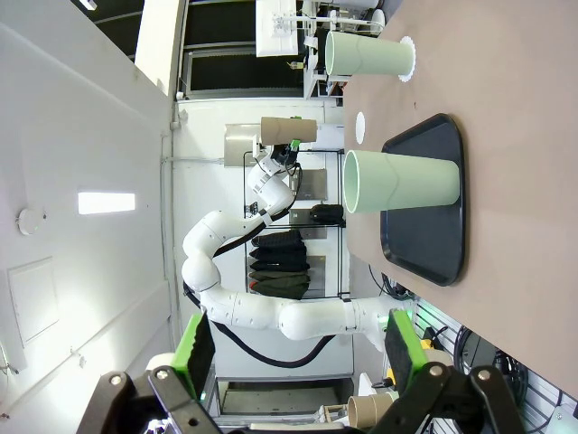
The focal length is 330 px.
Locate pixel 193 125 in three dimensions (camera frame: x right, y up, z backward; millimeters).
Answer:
(-1389, 1452, -4432)

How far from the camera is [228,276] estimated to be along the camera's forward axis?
4356 mm

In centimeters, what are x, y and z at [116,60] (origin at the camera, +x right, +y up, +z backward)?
(-177.4, 168.9, -270.7)

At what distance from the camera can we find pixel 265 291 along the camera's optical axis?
3841 millimetres

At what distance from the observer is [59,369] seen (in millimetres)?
1705

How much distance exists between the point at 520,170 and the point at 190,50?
5111 mm

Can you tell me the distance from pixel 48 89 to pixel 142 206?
6.610 feet

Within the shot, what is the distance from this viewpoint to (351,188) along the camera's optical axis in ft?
1.553

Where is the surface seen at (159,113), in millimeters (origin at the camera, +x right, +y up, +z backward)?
(-1787, 1538, -4057)

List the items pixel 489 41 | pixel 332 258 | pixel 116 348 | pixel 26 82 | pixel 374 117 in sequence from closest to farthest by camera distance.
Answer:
pixel 489 41 → pixel 374 117 → pixel 26 82 → pixel 116 348 → pixel 332 258

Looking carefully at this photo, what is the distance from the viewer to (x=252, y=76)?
441.2cm

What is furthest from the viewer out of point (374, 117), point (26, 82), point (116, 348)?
point (116, 348)

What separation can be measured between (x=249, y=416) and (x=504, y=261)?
476.4 centimetres

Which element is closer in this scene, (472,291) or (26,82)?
(472,291)

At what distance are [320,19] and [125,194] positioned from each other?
2.594m

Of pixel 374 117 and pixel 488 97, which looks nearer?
pixel 488 97

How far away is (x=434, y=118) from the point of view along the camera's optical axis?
45.5 cm

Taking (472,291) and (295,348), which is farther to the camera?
(295,348)

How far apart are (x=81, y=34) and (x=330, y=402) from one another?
5469 millimetres

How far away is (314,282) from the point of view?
4236 mm

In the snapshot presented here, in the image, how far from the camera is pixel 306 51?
3084 mm

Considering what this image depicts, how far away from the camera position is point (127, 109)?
10.212 ft

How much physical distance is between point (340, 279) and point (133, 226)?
264.1 centimetres
